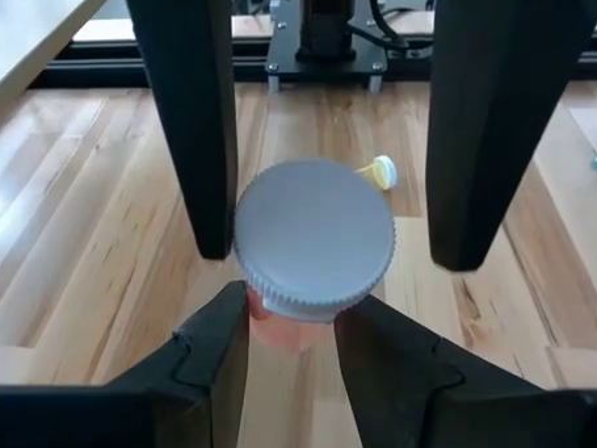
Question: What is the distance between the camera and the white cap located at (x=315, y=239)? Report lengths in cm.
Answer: 7.3 centimetres

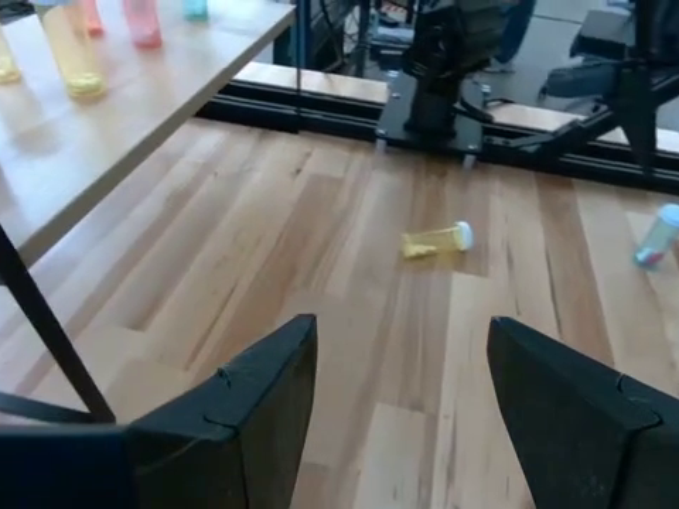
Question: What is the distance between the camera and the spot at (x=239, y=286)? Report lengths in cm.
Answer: 37.7 centimetres

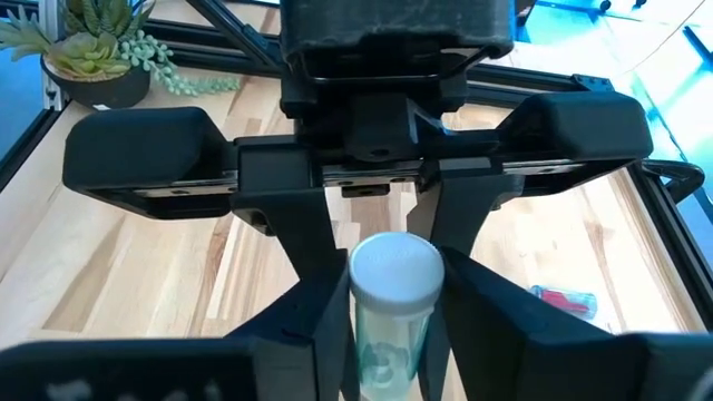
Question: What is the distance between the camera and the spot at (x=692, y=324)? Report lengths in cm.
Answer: 37.1 centimetres

